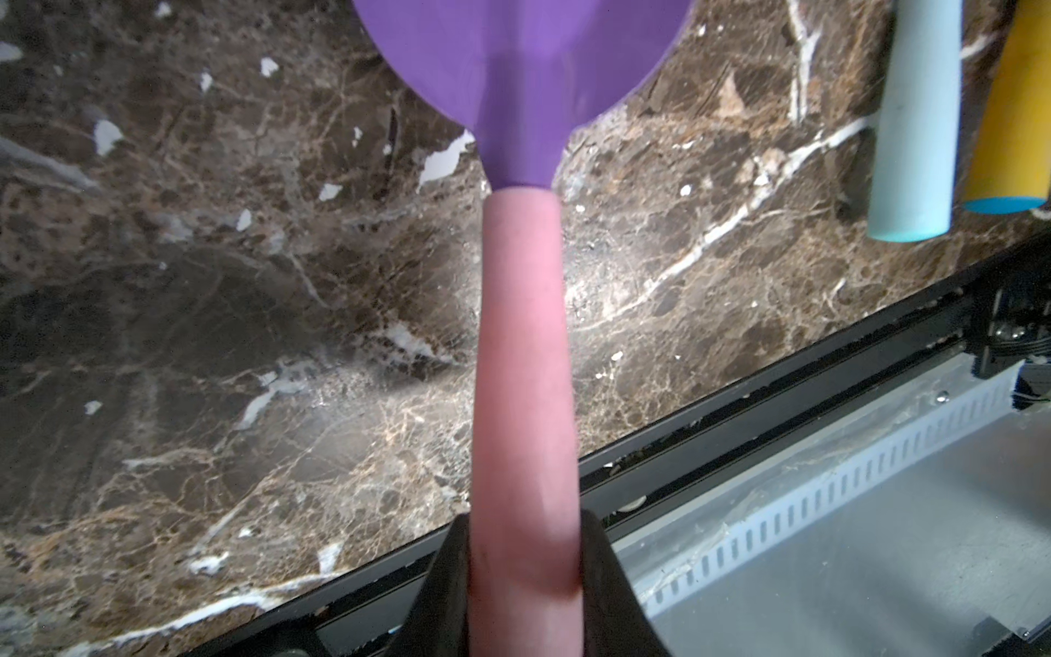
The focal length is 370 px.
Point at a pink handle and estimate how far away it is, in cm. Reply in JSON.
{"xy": [527, 598], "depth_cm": 6.8}
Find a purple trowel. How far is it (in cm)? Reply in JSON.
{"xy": [520, 67], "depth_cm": 7.8}
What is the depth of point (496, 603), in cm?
6.5
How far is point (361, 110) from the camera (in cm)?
11.3
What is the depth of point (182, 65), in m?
0.099
